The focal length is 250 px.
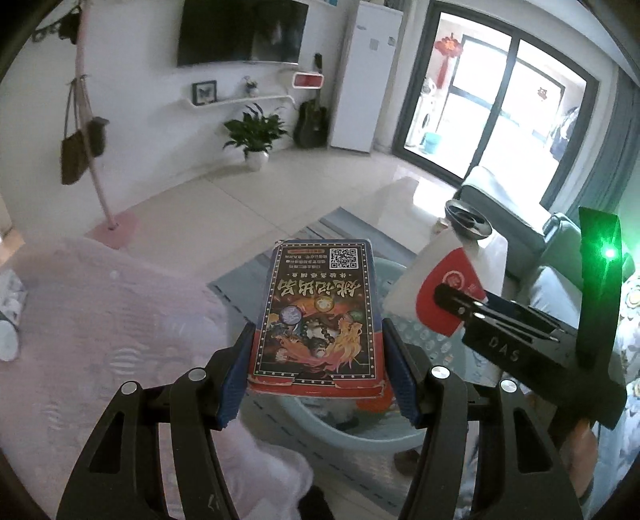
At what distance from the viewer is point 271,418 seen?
0.382 meters

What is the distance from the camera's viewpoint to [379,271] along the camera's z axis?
35.3cm

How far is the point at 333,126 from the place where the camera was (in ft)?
7.116

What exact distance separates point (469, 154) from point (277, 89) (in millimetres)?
2344

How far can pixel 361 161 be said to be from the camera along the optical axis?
2262 millimetres

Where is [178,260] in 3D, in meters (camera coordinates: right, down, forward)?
(-0.689, -0.024, 1.065)

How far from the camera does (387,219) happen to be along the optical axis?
2.903 ft

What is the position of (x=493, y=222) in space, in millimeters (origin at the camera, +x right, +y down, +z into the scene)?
(1157, -288, 1328)

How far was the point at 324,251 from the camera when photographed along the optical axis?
142 millimetres

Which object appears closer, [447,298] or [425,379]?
[425,379]

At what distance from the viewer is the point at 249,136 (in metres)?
1.547

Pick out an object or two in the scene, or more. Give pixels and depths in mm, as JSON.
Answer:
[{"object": "cup", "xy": [444, 280], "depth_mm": 182}, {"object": "flat printed card box", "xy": [320, 312], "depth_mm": 115}]

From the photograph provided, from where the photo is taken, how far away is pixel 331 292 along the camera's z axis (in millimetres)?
123

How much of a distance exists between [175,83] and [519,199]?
104.17 inches

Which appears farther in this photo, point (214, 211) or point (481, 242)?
point (214, 211)

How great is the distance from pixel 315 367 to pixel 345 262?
0.060 m

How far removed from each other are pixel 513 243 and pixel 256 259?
1.616 m

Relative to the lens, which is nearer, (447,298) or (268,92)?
(447,298)
